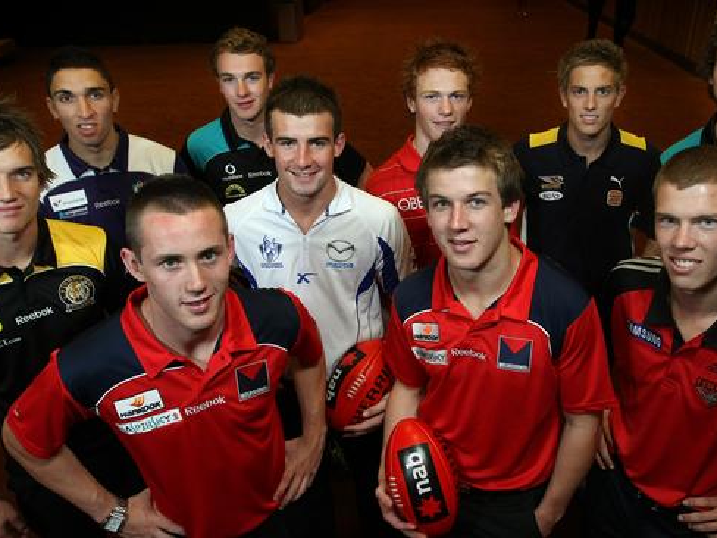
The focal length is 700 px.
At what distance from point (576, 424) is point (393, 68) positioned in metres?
10.7

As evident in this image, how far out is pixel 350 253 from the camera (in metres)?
2.97

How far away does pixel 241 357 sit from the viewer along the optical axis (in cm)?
233

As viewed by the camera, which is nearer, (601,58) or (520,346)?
(520,346)

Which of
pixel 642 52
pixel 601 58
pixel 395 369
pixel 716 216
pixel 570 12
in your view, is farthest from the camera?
pixel 570 12

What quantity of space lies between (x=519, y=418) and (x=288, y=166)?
135cm

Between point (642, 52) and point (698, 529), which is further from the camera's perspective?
point (642, 52)

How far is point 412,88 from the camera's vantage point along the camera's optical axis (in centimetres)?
365

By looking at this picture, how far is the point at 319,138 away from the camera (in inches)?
116

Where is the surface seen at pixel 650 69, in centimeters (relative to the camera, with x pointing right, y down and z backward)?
(483, -330, -1146)

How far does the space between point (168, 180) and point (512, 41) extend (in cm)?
1282

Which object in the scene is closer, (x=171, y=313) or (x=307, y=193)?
(x=171, y=313)

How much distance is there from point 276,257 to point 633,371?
1.50 meters

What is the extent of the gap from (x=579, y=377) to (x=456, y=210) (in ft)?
2.21

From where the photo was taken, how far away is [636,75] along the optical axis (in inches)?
437

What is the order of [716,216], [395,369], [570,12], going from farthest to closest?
[570,12]
[395,369]
[716,216]

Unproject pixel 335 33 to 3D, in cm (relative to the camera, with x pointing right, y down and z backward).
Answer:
(-50, -520, -1552)

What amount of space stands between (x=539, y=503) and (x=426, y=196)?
1143 millimetres

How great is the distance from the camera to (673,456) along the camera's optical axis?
233 cm

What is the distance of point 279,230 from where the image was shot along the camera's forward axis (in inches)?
118

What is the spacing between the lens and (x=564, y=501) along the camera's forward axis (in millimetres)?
2405

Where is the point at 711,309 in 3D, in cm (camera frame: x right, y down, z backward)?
(114, 13, -223)

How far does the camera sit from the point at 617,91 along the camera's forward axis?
3.39 meters
